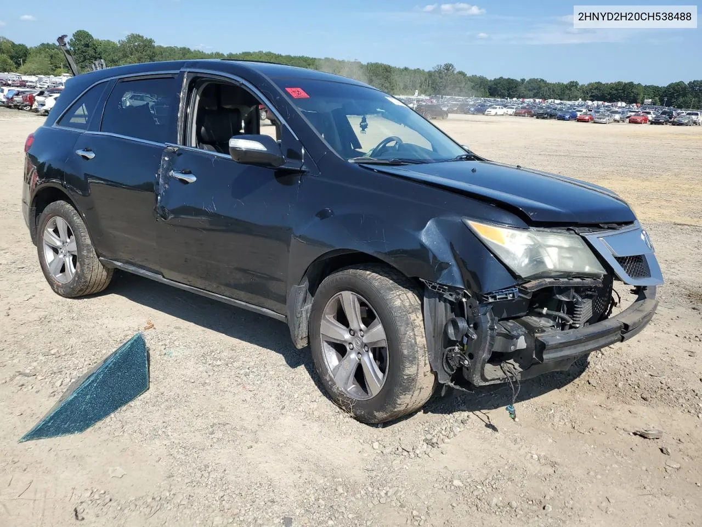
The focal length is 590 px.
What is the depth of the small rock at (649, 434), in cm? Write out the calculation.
Edges: (632, 433), (662, 433)
Actual size ≈ 17.1 cm
Size in pixels = 662 - 632 = 30 px
Depth = focal length * actual size / size in pixels = 590 * 17.1 / 30 = 336.3 cm
